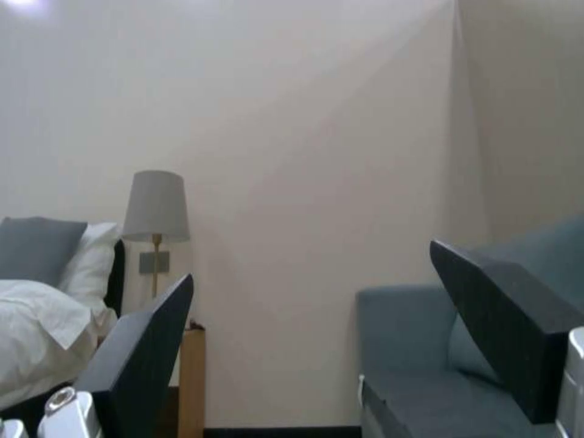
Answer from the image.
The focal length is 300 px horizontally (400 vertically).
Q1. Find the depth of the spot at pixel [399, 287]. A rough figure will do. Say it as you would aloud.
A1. one hundred forty-four centimetres

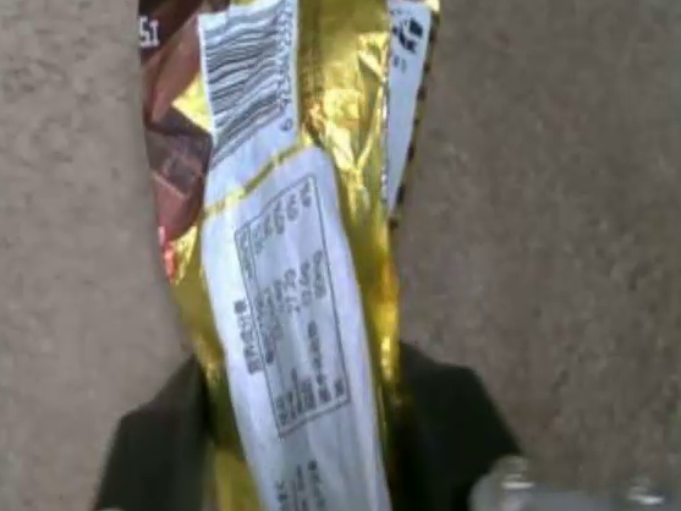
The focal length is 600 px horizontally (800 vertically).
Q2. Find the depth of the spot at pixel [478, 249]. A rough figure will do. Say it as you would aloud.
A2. fourteen centimetres

